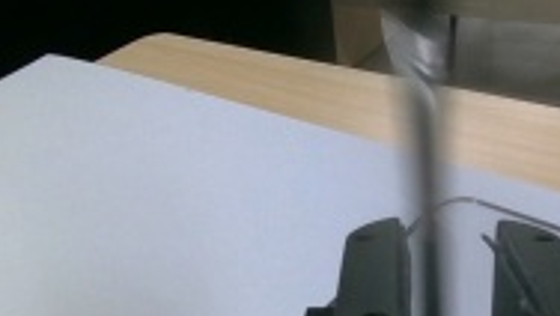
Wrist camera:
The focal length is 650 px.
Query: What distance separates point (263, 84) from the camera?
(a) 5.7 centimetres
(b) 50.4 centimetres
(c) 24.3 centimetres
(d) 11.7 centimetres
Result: (b)
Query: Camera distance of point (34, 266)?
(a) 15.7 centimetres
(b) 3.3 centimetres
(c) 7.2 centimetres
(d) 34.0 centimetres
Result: (d)
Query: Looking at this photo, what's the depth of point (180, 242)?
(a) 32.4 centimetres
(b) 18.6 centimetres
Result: (a)
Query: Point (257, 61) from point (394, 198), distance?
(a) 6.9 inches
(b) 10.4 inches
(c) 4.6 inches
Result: (b)
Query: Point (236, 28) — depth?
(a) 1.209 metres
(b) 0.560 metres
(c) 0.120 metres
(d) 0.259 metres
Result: (a)
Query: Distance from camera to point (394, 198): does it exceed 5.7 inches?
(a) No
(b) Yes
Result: (b)
